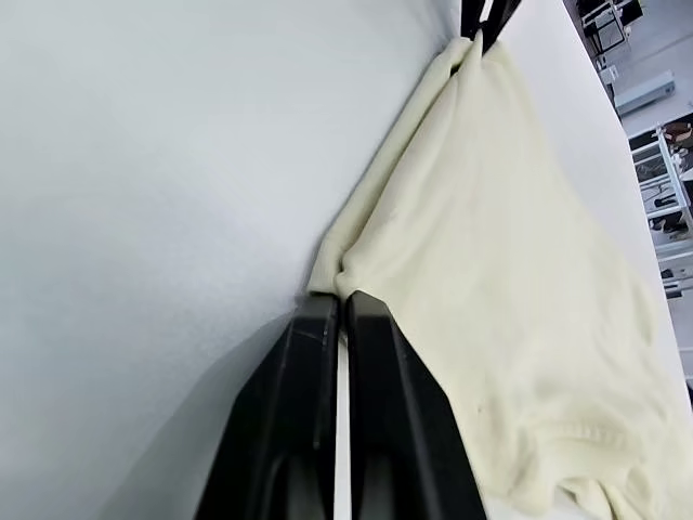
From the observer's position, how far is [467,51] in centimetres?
19.5

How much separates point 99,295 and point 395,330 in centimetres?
6.4

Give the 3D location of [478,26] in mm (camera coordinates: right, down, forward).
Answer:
(85, -161, 209)

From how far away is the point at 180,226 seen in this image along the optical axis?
80 mm

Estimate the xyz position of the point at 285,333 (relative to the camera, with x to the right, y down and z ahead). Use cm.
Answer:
(-1.4, 1.2, 7.4)

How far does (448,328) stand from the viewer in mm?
130

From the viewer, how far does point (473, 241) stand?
6.10 inches

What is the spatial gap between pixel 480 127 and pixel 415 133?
0.061 meters

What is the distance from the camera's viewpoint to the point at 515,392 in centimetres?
15.3

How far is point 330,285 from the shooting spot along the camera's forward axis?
9.7 cm

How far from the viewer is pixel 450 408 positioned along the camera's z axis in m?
0.063

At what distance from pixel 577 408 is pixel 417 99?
0.193 meters

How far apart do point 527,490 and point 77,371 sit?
0.564 feet

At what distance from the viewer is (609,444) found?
7.92 inches

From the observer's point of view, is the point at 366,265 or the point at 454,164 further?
the point at 454,164

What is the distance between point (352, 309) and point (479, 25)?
0.747 feet

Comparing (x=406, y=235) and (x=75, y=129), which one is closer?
(x=75, y=129)

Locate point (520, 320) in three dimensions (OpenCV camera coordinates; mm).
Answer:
(91, 22, 171)

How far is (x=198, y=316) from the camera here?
0.261 ft

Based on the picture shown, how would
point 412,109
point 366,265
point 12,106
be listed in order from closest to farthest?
point 12,106, point 366,265, point 412,109

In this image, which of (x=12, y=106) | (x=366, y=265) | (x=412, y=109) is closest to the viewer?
(x=12, y=106)
